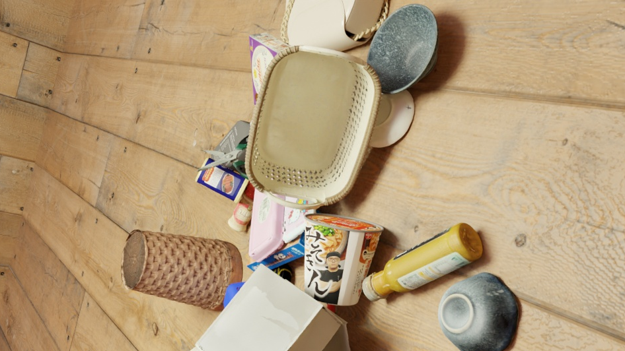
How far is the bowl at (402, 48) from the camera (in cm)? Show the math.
Opposite edges: (402, 6), (402, 91)
True size ≈ 12.9 cm
Size in the image = 91 - 6 = 85 px
Focal length ≈ 610 px
Distance = focal length × true size / size in the image = 610 × 12.9 / 85 = 92.6 cm
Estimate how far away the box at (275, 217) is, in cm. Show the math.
Opposite edges: (255, 185), (255, 262)
True size ≈ 13.7 cm
Size in the image = 262 - 185 = 77 px
Distance = focal length × true size / size in the image = 610 × 13.7 / 77 = 108.5 cm
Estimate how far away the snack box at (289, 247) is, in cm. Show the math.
Opposite edges: (248, 267), (315, 211)
True size ≈ 15.7 cm
Size in the image = √((315 - 248)² + (267 - 211)²) = 87 px
Distance = focal length × true size / size in the image = 610 × 15.7 / 87 = 110.1 cm
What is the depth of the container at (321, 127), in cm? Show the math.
Opposite edges: (329, 49), (293, 207)
True size ≈ 25.6 cm
Size in the image = √((329 - 293)² + (207 - 49)²) = 162 px
Distance = focal length × true size / size in the image = 610 × 25.6 / 162 = 96.4 cm
